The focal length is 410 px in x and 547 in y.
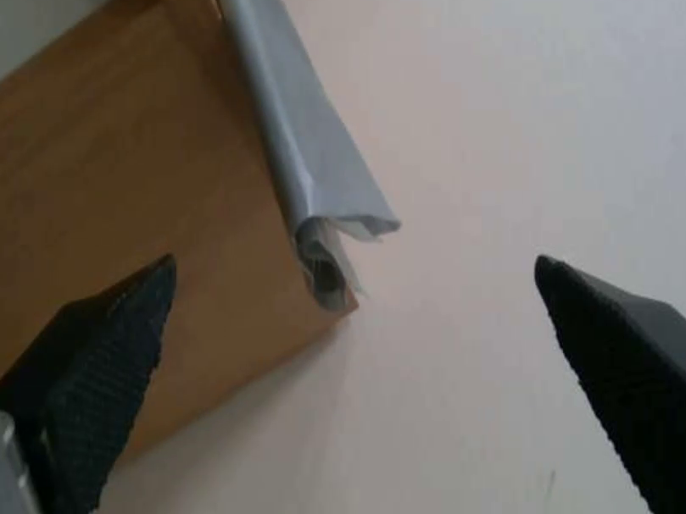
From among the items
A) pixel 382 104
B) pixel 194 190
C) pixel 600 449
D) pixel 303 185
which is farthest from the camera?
pixel 382 104

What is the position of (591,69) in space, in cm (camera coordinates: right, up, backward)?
(25.0, 14.3, -42.6)

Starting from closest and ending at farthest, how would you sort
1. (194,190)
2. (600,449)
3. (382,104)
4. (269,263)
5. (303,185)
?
(303,185)
(194,190)
(269,263)
(600,449)
(382,104)

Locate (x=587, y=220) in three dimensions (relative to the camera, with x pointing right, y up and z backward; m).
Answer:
(0.230, 0.026, -0.400)

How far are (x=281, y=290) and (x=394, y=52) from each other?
0.287m

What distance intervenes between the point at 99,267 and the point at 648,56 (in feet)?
1.634

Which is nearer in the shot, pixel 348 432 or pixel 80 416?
pixel 80 416

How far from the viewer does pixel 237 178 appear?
18.6 centimetres

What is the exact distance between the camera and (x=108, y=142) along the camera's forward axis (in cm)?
14.3

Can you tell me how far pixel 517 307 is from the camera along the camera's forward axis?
39.7cm

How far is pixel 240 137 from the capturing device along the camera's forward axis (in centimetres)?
16.9

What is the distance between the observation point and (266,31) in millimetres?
129

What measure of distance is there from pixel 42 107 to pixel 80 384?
0.089m

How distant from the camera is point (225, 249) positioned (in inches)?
8.76

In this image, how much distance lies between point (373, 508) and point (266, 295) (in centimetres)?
20.3

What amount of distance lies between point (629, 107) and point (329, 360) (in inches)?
13.68

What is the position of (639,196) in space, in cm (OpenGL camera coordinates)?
(27.5, 4.2, -39.5)

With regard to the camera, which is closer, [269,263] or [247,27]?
[247,27]

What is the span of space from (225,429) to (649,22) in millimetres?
531

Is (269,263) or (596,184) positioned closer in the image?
(269,263)

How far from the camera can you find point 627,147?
15.93 inches

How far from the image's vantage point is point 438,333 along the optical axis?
406 mm

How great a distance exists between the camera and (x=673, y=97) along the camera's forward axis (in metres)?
0.405
